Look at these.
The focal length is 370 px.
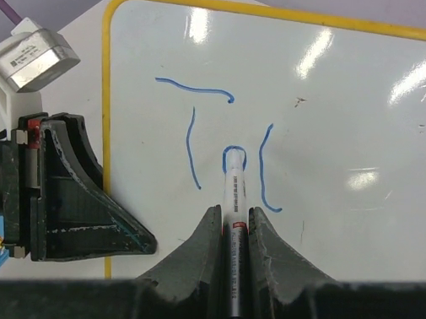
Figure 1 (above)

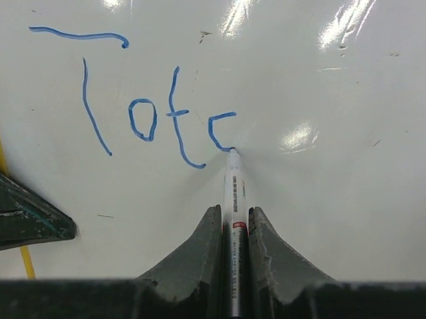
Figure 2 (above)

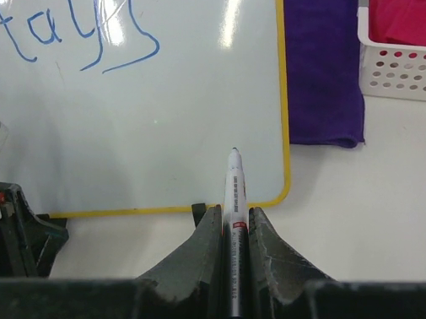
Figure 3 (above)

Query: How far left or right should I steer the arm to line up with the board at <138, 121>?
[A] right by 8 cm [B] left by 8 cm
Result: [B]
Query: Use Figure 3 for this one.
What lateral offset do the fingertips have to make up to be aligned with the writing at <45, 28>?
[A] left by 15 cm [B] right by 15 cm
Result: [A]
